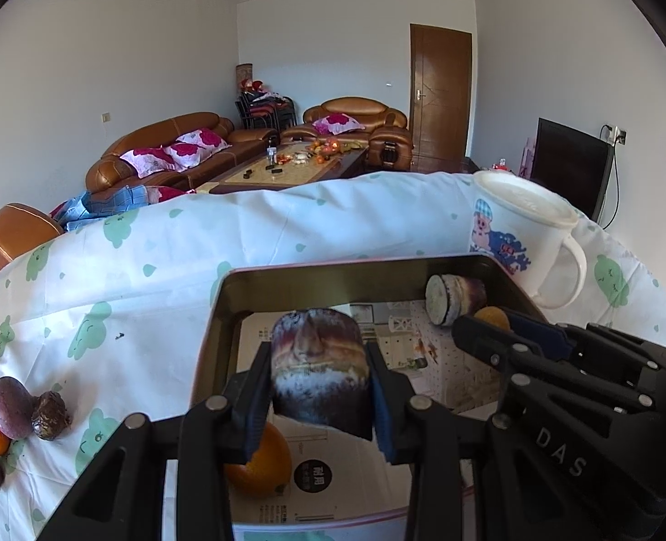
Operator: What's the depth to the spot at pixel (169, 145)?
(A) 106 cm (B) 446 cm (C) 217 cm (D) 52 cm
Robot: (C)
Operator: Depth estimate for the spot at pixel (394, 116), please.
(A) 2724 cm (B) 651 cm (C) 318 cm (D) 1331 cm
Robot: (C)
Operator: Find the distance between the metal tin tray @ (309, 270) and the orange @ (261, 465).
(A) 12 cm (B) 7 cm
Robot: (A)
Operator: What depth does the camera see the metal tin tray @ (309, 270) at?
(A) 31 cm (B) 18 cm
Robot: (B)
